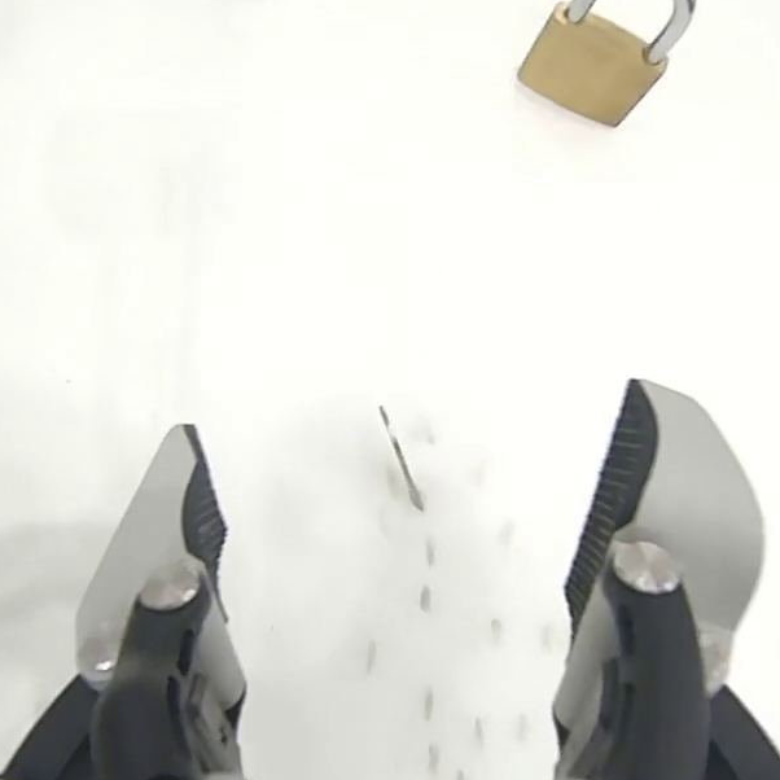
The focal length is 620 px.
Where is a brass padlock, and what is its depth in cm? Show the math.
Position in the image: (588, 65)
Opposite edges: (565, 2), (666, 60)
Size in pixels = sqrt((666 - 565)^2 + (60 - 2)^2) = 116 px
Physical size: about 4.0 cm
Distance from the camera = focal length * physical size / size in pixels = 620 * 4.0 / 116 = 21.4 cm
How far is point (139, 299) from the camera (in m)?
0.187
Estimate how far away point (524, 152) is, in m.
0.226
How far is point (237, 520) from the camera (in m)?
0.179
